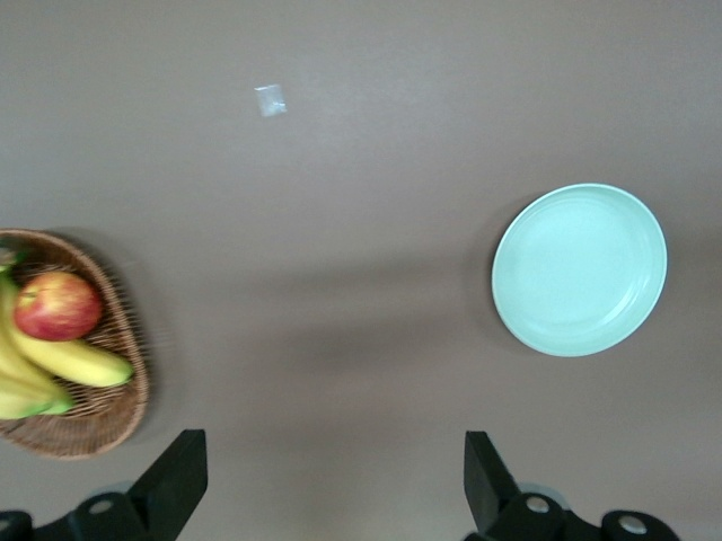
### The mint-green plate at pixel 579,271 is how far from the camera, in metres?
0.506 metres

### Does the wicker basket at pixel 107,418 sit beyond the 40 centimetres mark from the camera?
Yes

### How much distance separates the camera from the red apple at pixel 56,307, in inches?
17.4 inches

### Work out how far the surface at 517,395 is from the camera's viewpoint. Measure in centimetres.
54.3 centimetres

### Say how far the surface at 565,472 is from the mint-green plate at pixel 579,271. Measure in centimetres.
27.1 centimetres

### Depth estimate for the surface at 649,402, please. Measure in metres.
0.547 metres

